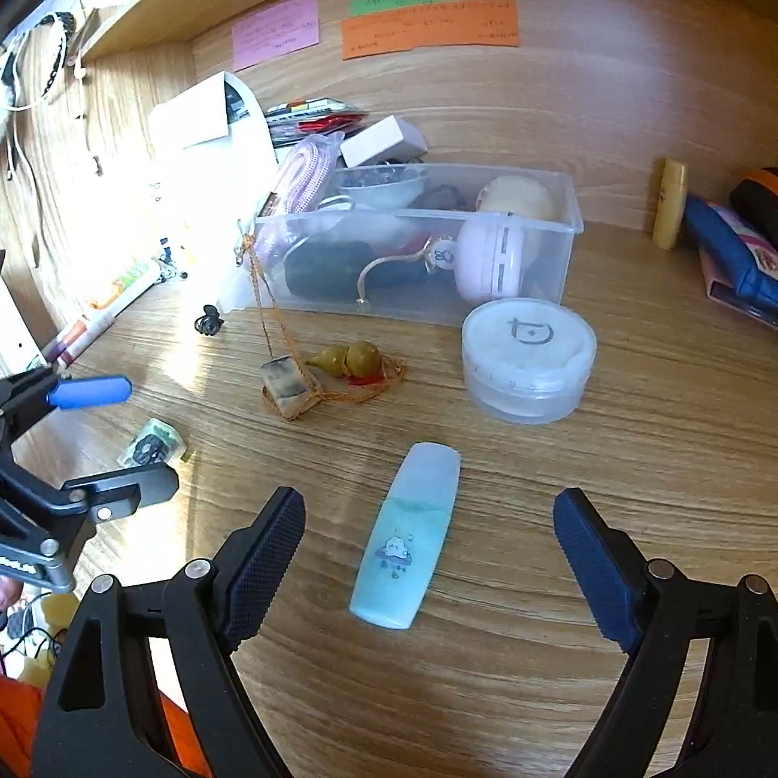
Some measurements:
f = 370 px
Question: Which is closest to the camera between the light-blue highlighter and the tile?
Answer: The light-blue highlighter

